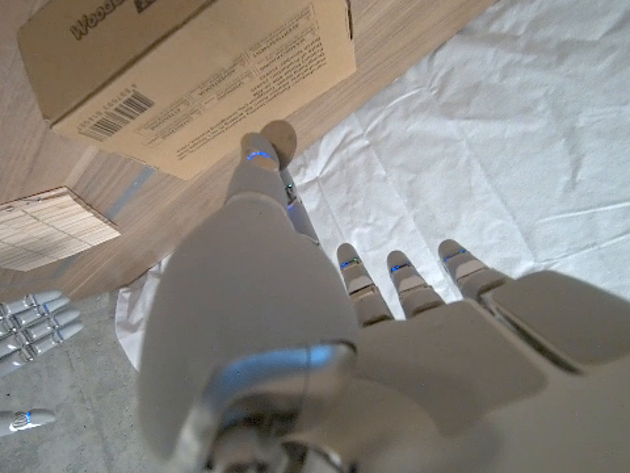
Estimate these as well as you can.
The distance between the camera and the point at (x=597, y=78) comes out to 14.7 inches.
The point at (x=16, y=154) has a depth from the camera of 10.5 inches.
Given the point at (x=79, y=365) and the point at (x=78, y=51), the farther one from the lens is the point at (x=79, y=365).
The estimated depth of the box at (x=187, y=71) from the camera is 7.6 inches.
The distance between the camera and the point at (x=621, y=54) comes out to 14.3 inches.
The point at (x=75, y=283) lies at roughly 24.9 inches from the camera.
Measured in 3D, the distance from the point at (x=75, y=283) to the box at (x=187, y=71) is 26.2 inches.
The vector from the point at (x=597, y=78) to the point at (x=79, y=365) has a length of 43.7 inches.
